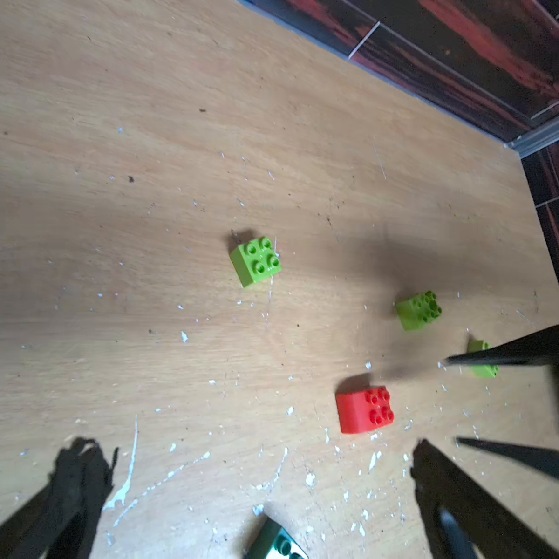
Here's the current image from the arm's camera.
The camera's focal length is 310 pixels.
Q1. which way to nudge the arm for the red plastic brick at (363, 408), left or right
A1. It's right for the red plastic brick at (363, 408).

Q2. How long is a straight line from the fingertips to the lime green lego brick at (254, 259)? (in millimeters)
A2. 182 mm, roughly.

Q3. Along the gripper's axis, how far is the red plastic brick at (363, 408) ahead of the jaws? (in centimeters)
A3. About 13.9 cm.

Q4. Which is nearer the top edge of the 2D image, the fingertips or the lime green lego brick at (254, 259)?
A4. The lime green lego brick at (254, 259) is closer to the top edge than the fingertips.

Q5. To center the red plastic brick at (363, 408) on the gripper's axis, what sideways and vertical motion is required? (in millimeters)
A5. You'd move 97 mm to the right and 131 mm down.

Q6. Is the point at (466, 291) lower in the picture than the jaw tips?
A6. No.

